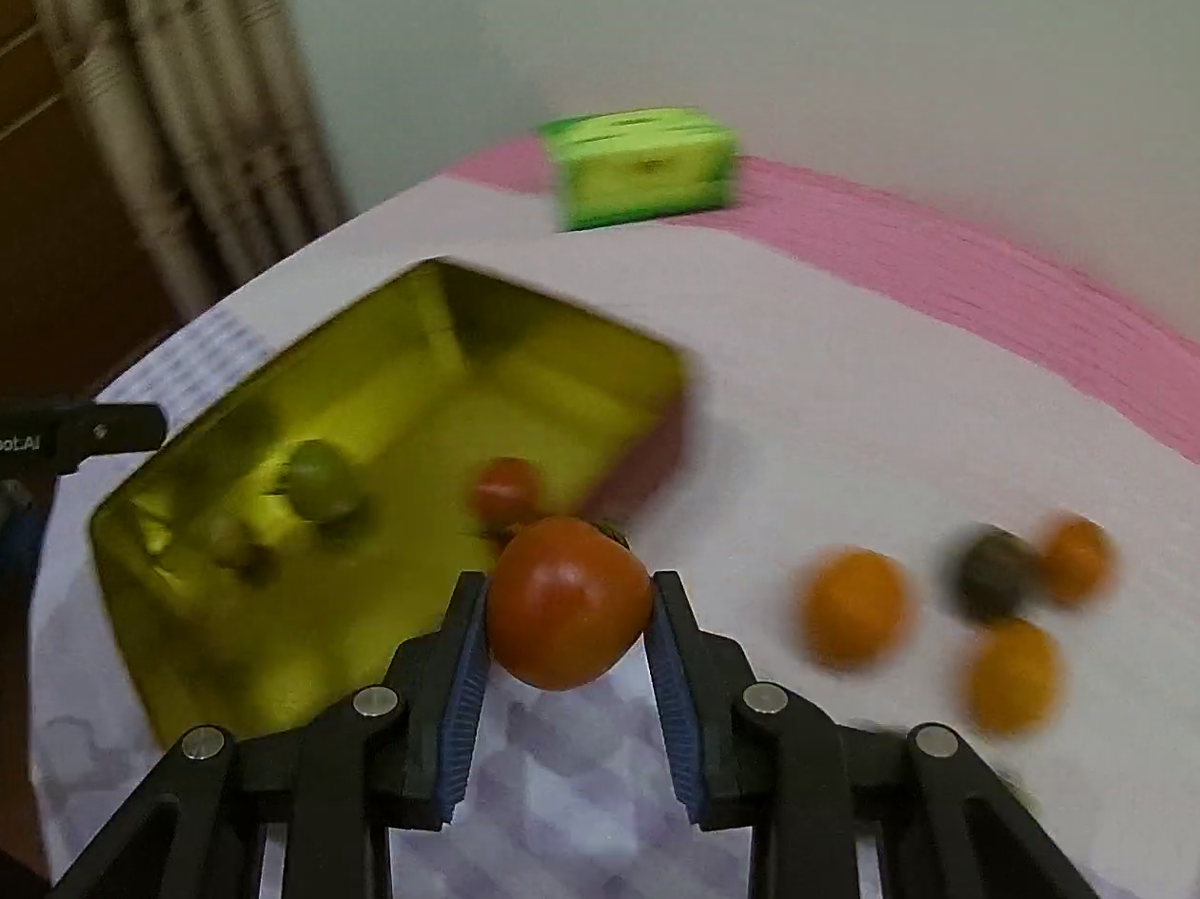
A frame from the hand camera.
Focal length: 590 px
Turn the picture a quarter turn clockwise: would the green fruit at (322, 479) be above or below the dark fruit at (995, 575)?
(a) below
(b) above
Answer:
b
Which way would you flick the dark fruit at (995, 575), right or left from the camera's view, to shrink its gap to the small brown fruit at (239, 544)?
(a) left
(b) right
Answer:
a
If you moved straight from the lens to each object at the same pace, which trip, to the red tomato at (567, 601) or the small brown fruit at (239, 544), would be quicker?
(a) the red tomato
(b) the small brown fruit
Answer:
a
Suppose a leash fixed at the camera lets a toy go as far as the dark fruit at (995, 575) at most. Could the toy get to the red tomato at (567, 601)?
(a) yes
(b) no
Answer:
a
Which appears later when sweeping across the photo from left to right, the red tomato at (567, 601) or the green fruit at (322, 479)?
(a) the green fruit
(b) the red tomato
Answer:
b
